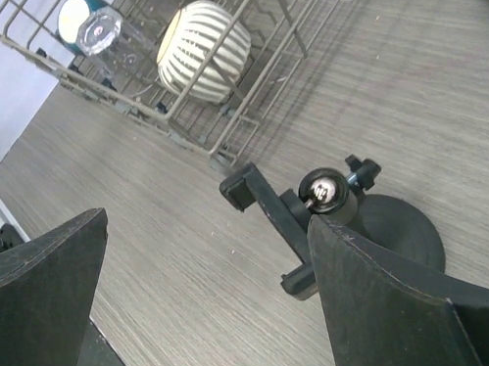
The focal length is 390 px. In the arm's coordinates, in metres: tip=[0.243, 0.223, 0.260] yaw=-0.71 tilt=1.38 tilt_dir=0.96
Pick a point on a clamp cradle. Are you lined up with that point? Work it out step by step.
Clamp cradle: at (391, 222)
Spot straight below the gripper: (341, 308)
Error right in the image ≈ 0.057 m
Error up in the image ≈ 0.065 m
Image right, in the arm's axes = (cos(yaw), sin(yaw)) = (cos(-0.71), sin(-0.71)) = (0.758, -0.652)
Image up, in the arm's axes = (-sin(yaw), cos(yaw)) = (0.652, 0.758)
Move = error right × image right + error up × image up = 0.057 × (0.758, -0.652) + 0.065 × (0.652, 0.758) = (0.086, 0.012) m
New position = tip + move = (0.243, 0.223) + (0.086, 0.012) = (0.329, 0.235) m
Length of the move = √(0.086² + 0.012²) = 0.087 m
Lined up (within 0.02 m)? 0.087 ≥ 0.02, so no
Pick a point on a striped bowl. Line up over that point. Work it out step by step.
Striped bowl: at (199, 23)
Spot straight below the gripper: (341, 308)
Error right in the image ≈ -0.065 m
Error up in the image ≈ 0.246 m
Image right, in the arm's axes = (cos(yaw), sin(yaw)) = (cos(-0.71), sin(-0.71)) = (0.758, -0.652)
Image up, in the arm's axes = (-sin(yaw), cos(yaw)) = (0.652, 0.758)
Move = error right × image right + error up × image up = -0.065 × (0.758, -0.652) + 0.246 × (0.652, 0.758) = (0.111, 0.229) m
New position = tip + move = (0.243, 0.223) + (0.111, 0.229) = (0.354, 0.452) m
Length of the move = √(0.111² + 0.229²) = 0.254 m
Already lined up (within 0.02 m)? 0.254 ≥ 0.02, so no
